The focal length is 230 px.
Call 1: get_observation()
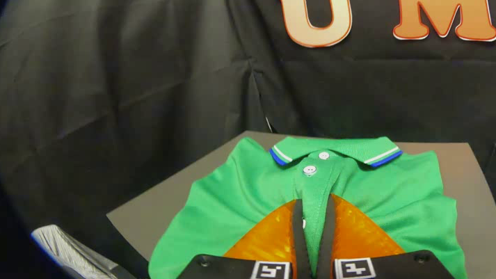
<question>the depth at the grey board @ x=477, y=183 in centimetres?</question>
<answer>roughly 15.4 centimetres</answer>
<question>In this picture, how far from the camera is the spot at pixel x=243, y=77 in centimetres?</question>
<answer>roughly 104.3 centimetres</answer>
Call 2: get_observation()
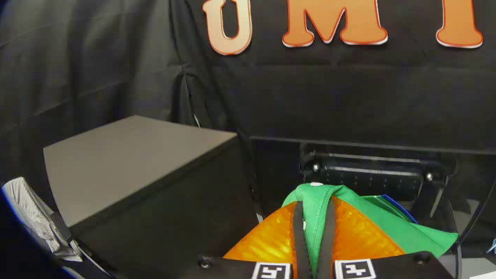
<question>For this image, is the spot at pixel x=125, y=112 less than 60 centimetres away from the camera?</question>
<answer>nope</answer>
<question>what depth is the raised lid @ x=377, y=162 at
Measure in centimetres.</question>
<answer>roughly 28.1 centimetres</answer>
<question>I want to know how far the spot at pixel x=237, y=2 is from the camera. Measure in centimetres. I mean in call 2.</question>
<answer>roughly 84.1 centimetres</answer>
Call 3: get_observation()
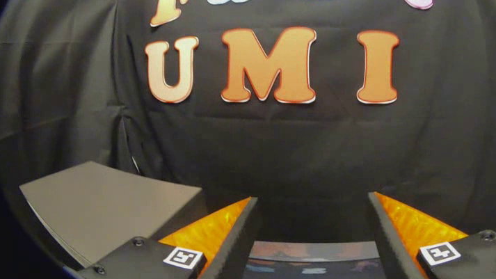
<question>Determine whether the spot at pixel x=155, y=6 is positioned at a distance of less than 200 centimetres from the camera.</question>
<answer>yep</answer>
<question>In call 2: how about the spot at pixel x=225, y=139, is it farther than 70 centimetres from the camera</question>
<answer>nope</answer>
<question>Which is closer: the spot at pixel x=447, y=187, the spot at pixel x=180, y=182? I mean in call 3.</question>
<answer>the spot at pixel x=447, y=187</answer>
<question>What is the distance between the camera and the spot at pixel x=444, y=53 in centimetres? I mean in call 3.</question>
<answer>roughly 60.9 centimetres</answer>
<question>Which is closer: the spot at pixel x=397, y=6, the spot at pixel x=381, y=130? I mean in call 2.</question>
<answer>the spot at pixel x=397, y=6</answer>
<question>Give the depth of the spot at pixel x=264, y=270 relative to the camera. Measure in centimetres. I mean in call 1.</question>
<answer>roughly 7.2 centimetres</answer>
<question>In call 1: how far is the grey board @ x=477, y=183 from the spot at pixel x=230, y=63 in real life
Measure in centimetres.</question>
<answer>roughly 102.7 centimetres</answer>
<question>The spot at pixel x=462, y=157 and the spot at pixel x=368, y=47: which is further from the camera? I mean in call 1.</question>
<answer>the spot at pixel x=368, y=47</answer>
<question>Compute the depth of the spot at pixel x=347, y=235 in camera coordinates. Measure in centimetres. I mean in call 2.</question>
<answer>roughly 9.4 centimetres</answer>
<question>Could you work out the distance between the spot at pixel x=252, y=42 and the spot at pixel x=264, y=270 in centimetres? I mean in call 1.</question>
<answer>roughly 109.6 centimetres</answer>
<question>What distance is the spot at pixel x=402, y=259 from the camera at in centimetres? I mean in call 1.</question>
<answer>roughly 6.1 centimetres</answer>
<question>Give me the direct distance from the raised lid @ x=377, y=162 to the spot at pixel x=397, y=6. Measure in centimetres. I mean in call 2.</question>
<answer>roughly 62.0 centimetres</answer>
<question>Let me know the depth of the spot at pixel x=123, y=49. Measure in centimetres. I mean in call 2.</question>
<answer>roughly 99.7 centimetres</answer>
